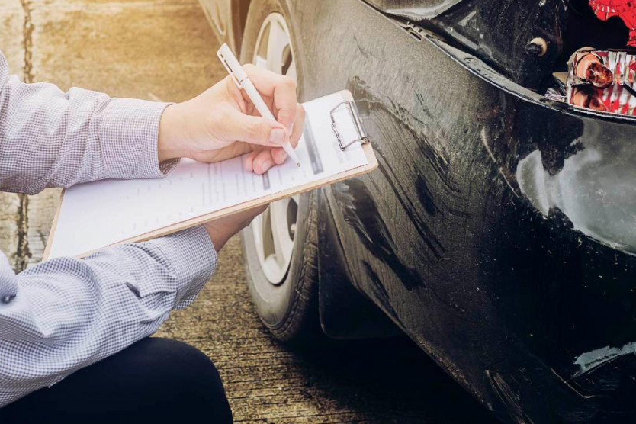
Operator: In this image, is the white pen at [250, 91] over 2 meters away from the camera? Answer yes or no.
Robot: no
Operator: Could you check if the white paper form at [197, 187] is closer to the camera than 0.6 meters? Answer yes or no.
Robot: no
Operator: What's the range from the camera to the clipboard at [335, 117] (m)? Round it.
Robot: 1.09 meters
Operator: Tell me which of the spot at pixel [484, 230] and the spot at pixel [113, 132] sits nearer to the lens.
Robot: the spot at pixel [484, 230]
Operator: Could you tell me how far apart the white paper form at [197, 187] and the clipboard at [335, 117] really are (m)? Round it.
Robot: 0.14 meters
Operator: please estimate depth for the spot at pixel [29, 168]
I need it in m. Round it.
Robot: 1.12 meters
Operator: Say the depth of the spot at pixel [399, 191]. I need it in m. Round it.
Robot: 1.04 meters
